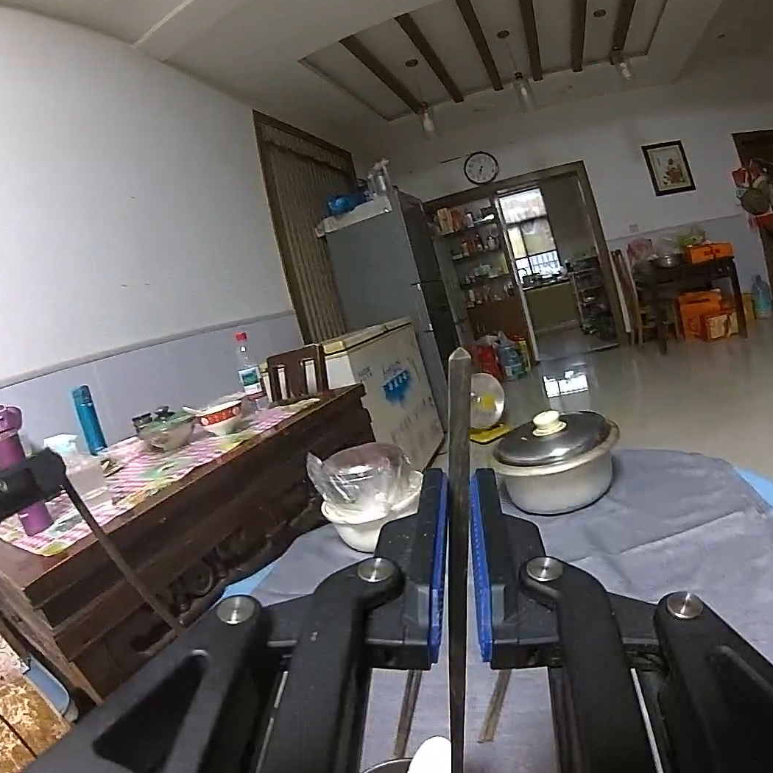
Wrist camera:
Q: Ignoring the half of the frame that the part of the grey cloth near (x=679, y=523) is in, which half remains to look at, right or left?
A: left
Q: Suppose a camera move to centre the grey cloth near (x=679, y=523) is too large. Which side of centre will the grey cloth near (x=679, y=523) end up on, left or right?
A: left
